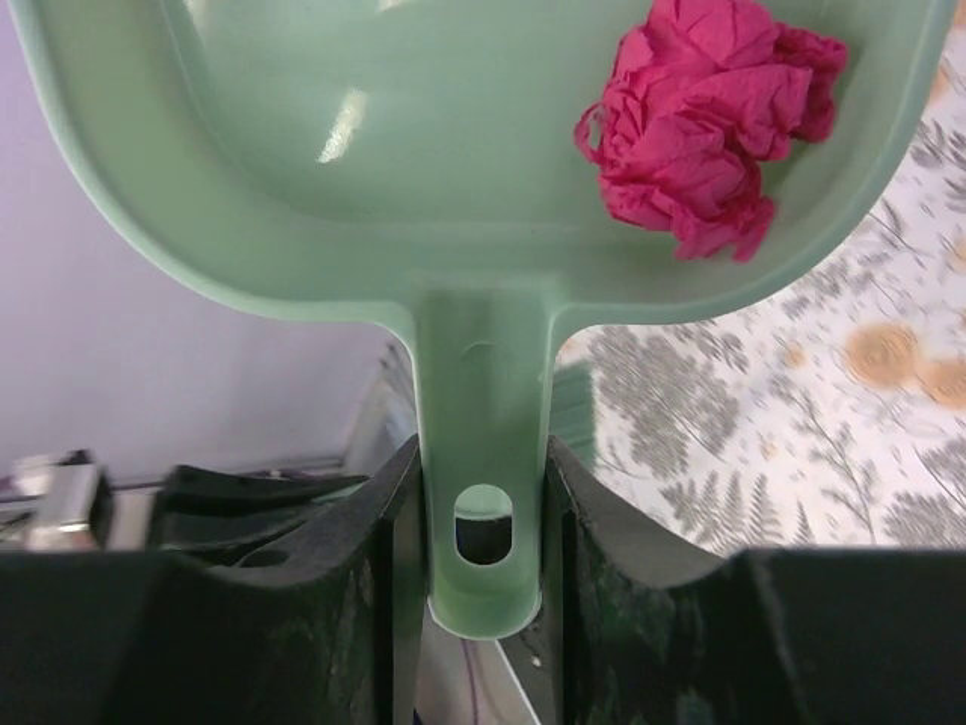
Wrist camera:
Which side of the dustpan handle at (480, 351), left or right in the camera view, faces away from the pale green dustpan at (313, 159)? Answer: Right
Would pulling the pale green dustpan at (313, 159) to the right bring it closer to the centre of the photo? Answer: Yes
